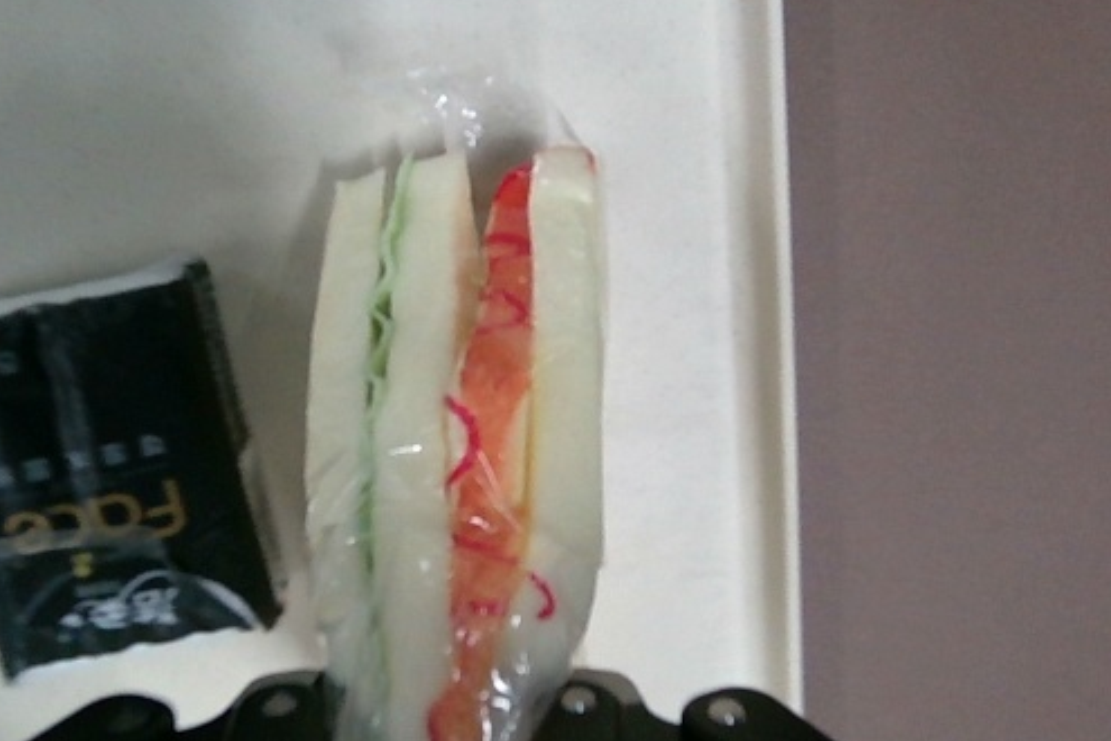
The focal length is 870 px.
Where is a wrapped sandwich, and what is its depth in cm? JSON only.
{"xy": [458, 418], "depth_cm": 14.4}
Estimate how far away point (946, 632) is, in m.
0.235
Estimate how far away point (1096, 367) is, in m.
0.224
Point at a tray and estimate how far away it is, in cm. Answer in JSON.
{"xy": [124, 39], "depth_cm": 17.1}
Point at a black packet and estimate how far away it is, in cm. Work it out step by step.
Position in the image: (90, 497)
Endpoints: (49, 301), (118, 649)
Size in pixels = sqrt((118 - 49)^2 + (649 - 301)^2) = 355 px
Real size: about 6.8 cm
Distance = focal length * real size / size in pixels = 870 * 6.8 / 355 = 16.7 cm
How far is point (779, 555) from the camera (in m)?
0.219
